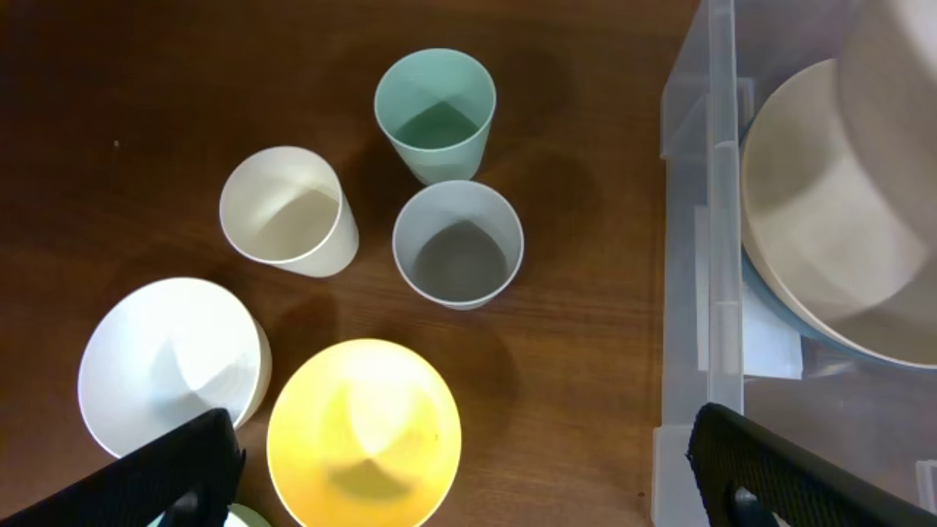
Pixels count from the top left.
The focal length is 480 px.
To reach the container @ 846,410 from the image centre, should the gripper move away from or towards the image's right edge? towards
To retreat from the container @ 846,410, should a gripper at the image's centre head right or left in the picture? left
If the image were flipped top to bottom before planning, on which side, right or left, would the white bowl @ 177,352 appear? left
